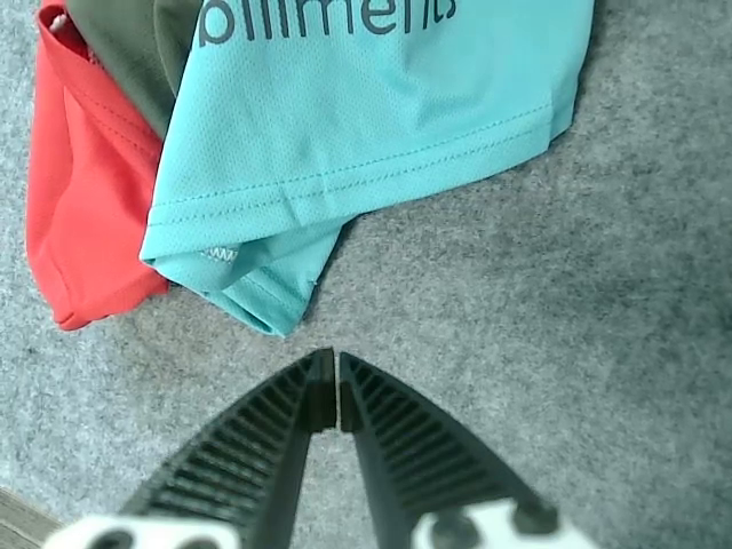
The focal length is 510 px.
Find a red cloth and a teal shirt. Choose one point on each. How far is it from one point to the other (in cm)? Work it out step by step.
Red cloth: at (95, 151), depth ≈ 19.5 cm
Teal shirt: at (324, 111), depth ≈ 16.8 cm
Difference in the image plane ≈ 8.8 cm
Depth difference = 19.5 − 16.8 = 2.7 cm
Straight-line distance = √(difference in the image plane² + depth difference²) = √(8.8² + 2.7²) = 9.2 cm
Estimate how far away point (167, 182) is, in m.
0.162
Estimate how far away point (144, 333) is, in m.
0.251
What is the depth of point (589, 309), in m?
0.198
